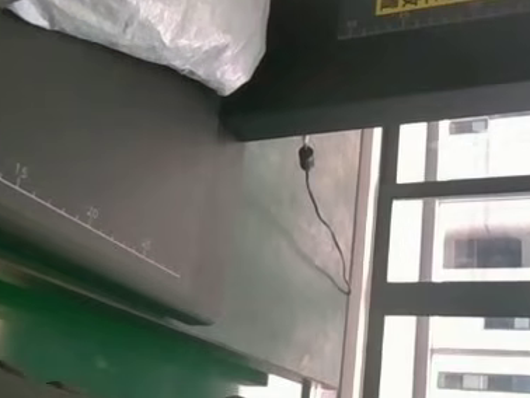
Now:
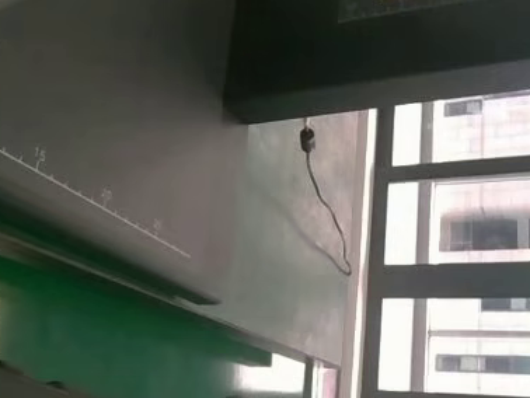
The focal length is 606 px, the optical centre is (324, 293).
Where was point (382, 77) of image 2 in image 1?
[382, 97]
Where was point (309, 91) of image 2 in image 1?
[308, 110]
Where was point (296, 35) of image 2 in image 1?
[295, 53]
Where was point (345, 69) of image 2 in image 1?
[344, 88]
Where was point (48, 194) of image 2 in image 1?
[32, 212]
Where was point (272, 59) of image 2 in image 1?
[270, 77]
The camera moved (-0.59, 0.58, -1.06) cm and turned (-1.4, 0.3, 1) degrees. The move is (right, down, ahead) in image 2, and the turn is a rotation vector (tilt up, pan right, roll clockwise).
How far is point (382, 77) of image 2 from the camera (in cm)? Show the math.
In image 1: (382, 97)
Lens distortion: small
With the camera's turn undone = (382, 97) rotated by (1.4, -0.3, -1) degrees = (376, 80)
Parallax in x = 376 − 382 = -6 px, too small to triangulate
Estimated depth ≈ 41.2 cm
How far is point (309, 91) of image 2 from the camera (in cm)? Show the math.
In image 1: (308, 110)
Lens distortion: small
With the camera's turn undone = (308, 110) rotated by (1.4, -0.3, -1) degrees = (301, 94)
Parallax in x = 301 − 309 = -8 px, too small to triangulate
Estimated depth ≈ 43.2 cm
